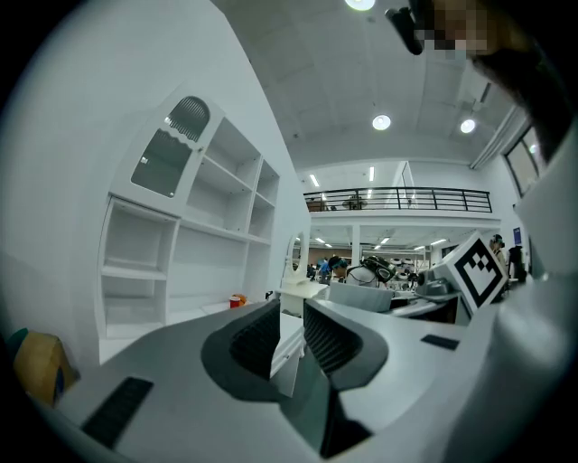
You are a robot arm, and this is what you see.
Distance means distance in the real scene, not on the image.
Kindly provide the distance between the spot at [366, 194] and the spot at [327, 217]. No need to be exact.

6 feet

Check if the spot at [391, 225] is closer to camera than the spot at [366, 194]. (Y/N)

Y

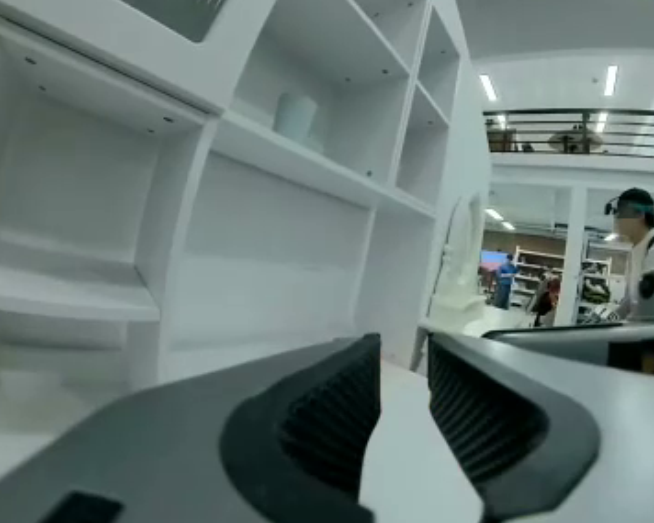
Kindly provide the distance between the spot at [537, 10] and the spot at [318, 336]. No need to be exact.

18 feet

Check if the spot at [460, 391] is closer to camera than the spot at [305, 101]. (Y/N)

Y

